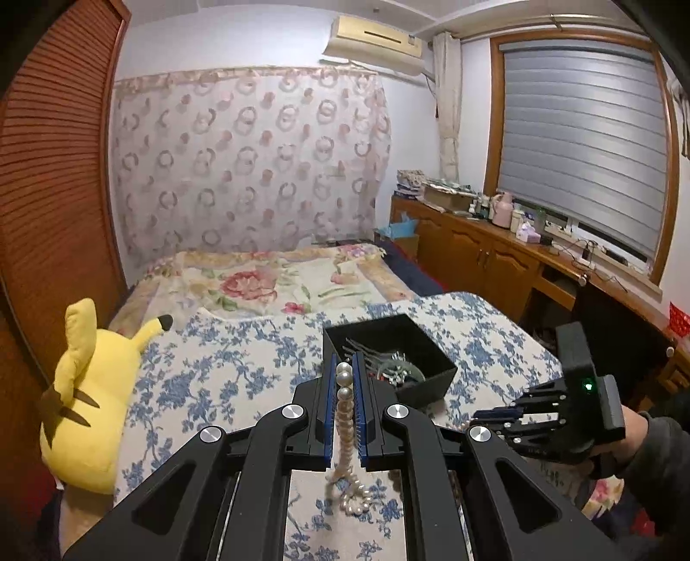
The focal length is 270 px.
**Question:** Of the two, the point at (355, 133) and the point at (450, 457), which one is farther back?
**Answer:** point at (355, 133)

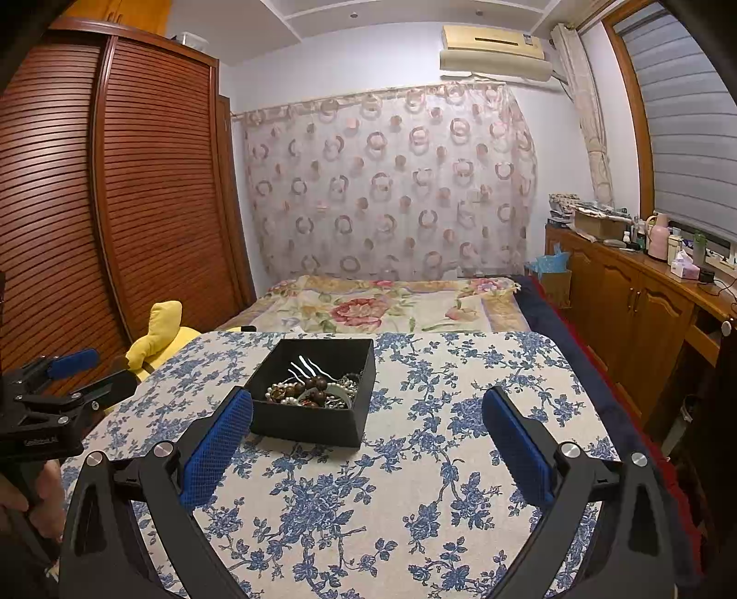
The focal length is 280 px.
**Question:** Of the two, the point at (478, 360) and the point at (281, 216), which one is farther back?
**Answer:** point at (281, 216)

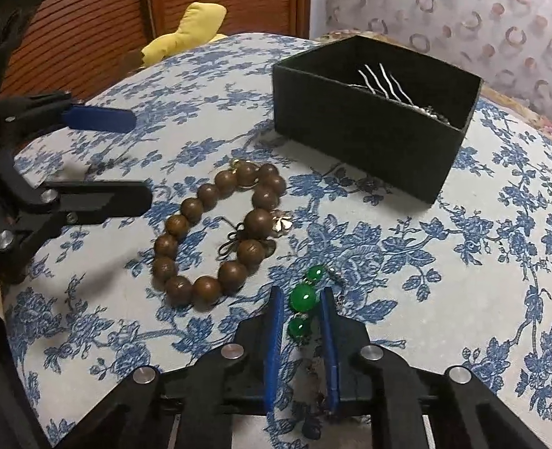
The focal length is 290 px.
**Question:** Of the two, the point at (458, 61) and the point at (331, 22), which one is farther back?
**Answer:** point at (331, 22)

